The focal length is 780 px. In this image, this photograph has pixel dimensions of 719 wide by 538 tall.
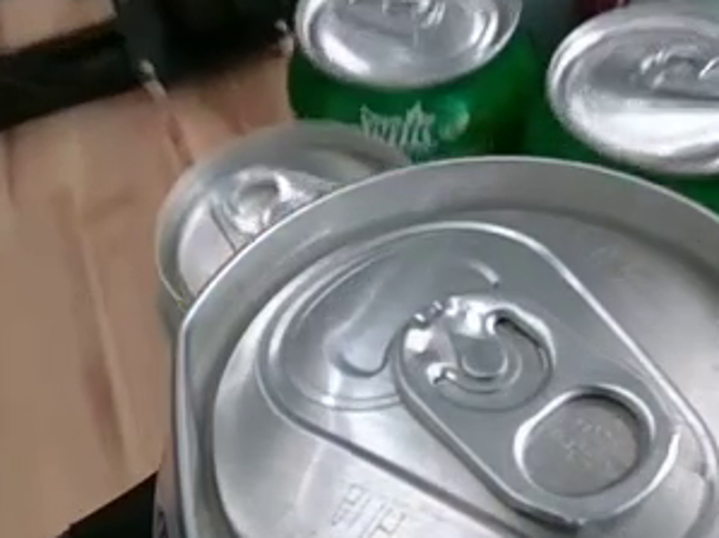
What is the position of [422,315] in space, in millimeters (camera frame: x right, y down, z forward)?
(6, 4, 73)

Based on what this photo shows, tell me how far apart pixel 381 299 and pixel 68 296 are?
0.477 m

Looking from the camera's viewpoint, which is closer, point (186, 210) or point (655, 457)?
point (655, 457)

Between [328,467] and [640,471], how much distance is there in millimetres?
26

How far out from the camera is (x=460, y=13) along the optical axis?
0.621ft

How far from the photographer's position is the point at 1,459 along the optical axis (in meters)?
0.446

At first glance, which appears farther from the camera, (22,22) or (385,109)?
(22,22)

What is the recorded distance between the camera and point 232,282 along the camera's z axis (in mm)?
78

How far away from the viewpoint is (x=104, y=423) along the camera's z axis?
0.450 meters

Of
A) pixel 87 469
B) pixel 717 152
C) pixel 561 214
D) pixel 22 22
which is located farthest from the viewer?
pixel 22 22

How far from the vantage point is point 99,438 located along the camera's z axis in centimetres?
44.5

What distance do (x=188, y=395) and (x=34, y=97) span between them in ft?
2.003

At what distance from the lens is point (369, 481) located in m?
0.064

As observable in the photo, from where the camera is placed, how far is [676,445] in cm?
6.3

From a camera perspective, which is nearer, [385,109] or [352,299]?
[352,299]

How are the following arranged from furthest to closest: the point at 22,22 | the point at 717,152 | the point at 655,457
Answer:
the point at 22,22 > the point at 717,152 > the point at 655,457

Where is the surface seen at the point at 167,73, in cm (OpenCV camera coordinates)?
(-14.5, -14.8, 62.1)

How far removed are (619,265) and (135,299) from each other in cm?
46.0

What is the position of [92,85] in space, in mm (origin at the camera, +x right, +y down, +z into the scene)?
(-203, -140, 629)

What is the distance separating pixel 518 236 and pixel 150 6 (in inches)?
24.77

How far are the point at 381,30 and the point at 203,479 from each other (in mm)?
143

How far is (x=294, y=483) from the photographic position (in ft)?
0.213

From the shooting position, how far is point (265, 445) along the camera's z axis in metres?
0.067
